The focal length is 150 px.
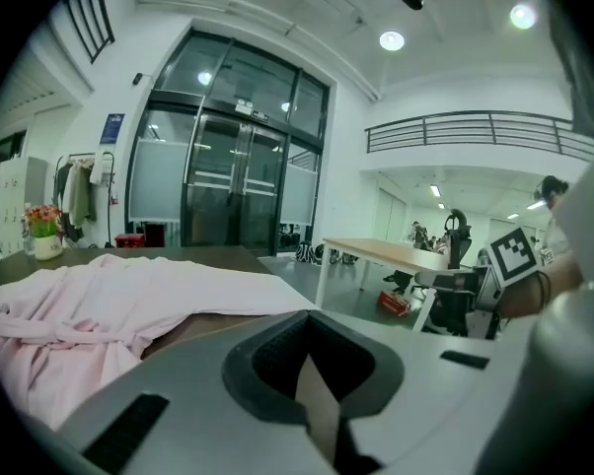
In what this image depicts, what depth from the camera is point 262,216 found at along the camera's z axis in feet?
9.078

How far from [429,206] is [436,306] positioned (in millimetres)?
6614

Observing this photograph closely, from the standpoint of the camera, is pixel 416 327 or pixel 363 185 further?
pixel 363 185

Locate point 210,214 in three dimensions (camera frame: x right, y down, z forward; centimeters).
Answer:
(-141.6, -37.7, 225.4)

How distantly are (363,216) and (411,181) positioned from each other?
213.3 centimetres

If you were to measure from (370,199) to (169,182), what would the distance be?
4735 mm

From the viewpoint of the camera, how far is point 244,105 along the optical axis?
199.6 cm

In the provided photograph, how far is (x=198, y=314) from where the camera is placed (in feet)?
0.735

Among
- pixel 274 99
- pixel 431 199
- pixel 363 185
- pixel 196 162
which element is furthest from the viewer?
pixel 431 199

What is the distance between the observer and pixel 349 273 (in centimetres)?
255.9

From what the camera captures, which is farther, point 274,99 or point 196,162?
point 274,99

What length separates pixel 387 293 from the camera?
1590 millimetres

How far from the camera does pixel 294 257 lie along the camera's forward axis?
3151 mm

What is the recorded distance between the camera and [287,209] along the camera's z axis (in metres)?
3.064

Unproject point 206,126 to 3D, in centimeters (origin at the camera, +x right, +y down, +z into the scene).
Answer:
(-147.6, -178.2, 187.8)

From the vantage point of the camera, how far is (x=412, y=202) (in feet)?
18.470

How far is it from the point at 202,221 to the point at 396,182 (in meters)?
5.671

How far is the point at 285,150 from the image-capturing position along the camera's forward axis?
2.676 m

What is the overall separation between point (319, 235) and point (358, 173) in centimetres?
200.5

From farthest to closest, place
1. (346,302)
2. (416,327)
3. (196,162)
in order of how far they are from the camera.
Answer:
1. (196,162)
2. (346,302)
3. (416,327)

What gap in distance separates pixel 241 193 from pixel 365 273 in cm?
237.0

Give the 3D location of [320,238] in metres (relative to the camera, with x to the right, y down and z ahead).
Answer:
(0.517, 0.034, 3.292)

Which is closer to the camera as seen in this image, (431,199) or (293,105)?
(293,105)
